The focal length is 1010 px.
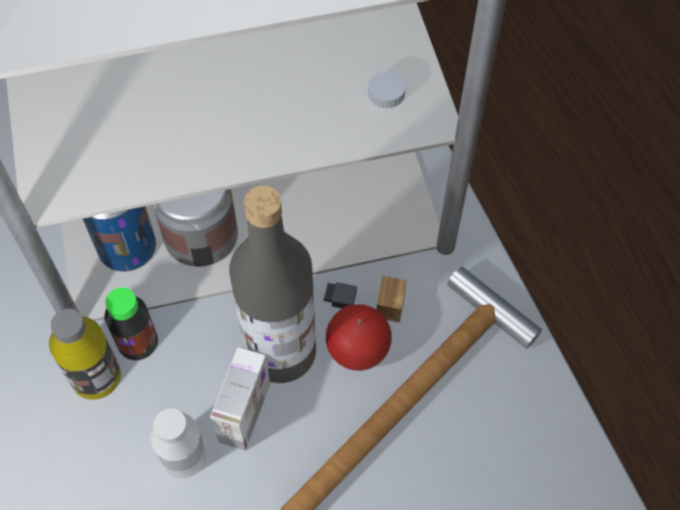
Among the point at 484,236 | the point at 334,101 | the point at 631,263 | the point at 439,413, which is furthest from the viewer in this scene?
the point at 631,263

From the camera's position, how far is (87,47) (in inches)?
29.54

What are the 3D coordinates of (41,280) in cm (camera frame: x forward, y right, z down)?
(98.3, -29.0, 2.5)

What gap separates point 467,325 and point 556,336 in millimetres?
1029

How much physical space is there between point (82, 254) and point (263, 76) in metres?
0.31

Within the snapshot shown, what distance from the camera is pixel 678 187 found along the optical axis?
2223 millimetres

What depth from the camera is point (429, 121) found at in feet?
3.19

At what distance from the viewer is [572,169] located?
2246mm

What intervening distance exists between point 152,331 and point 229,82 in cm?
27.1

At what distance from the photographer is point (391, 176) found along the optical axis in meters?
1.19

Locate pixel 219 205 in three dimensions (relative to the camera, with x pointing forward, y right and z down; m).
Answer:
(1.046, -0.124, -0.051)

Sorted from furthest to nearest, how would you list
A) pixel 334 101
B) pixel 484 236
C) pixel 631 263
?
1. pixel 631 263
2. pixel 484 236
3. pixel 334 101

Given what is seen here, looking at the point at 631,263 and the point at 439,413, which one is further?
the point at 631,263

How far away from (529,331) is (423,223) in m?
0.18

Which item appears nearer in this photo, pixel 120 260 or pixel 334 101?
pixel 334 101

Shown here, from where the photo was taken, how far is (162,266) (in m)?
1.13

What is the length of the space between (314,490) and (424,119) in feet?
1.23

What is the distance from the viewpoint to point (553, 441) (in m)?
1.03

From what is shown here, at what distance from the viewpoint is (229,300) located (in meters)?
1.11

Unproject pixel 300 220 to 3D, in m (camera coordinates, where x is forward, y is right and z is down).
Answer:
(1.155, -0.045, -0.039)

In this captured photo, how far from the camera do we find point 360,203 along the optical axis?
3.827 feet

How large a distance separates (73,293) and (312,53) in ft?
1.22
